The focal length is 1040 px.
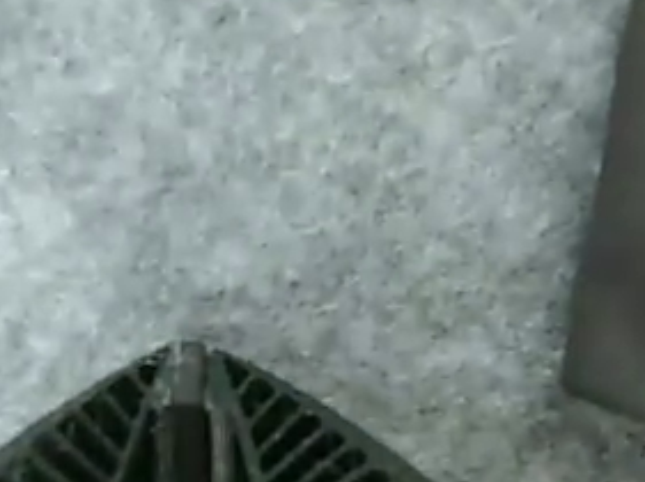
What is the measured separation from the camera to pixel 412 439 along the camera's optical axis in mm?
127

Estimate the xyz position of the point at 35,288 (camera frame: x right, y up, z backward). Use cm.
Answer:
(-3.3, -0.5, -11.7)

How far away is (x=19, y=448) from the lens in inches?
3.98

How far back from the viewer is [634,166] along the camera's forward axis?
0.377ft

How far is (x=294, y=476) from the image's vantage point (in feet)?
0.343

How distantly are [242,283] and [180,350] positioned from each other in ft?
0.034

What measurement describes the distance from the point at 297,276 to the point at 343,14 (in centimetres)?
3.0

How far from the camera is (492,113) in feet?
0.387

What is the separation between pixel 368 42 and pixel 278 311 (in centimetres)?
3.2

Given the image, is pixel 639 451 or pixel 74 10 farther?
pixel 639 451

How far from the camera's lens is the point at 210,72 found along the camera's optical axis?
11.3cm

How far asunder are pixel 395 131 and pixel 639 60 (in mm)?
27

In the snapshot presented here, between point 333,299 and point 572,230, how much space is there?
0.093 feet

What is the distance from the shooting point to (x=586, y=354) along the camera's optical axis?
0.121 m

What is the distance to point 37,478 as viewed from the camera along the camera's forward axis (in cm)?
10.0

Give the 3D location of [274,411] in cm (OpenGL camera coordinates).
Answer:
(-0.5, -1.8, -11.0)

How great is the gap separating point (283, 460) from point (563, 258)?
0.137 feet

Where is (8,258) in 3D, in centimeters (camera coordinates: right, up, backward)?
(-3.6, -0.2, -11.6)

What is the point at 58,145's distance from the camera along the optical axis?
0.373ft
